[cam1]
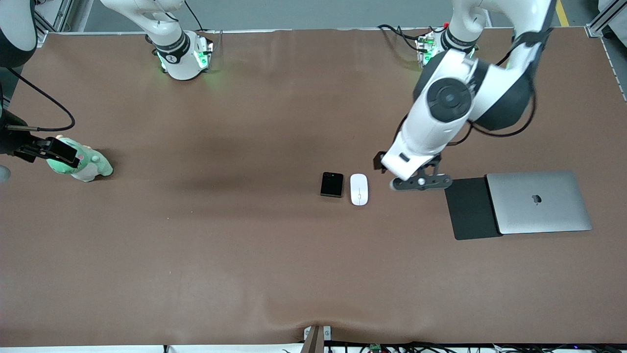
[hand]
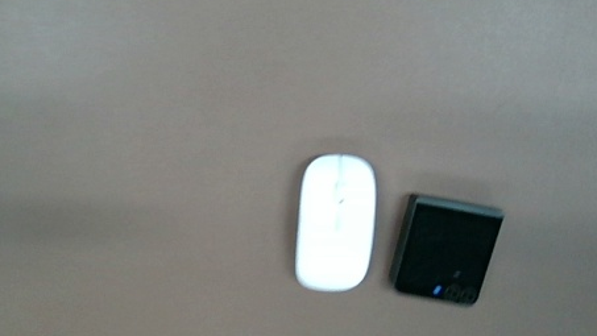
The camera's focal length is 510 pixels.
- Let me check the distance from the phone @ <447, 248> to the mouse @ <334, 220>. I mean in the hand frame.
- 0.097 m or so.
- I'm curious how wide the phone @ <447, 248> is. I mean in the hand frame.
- 0.075 m, roughly.
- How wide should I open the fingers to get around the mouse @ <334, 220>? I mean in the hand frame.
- I'd put it at 0.059 m.
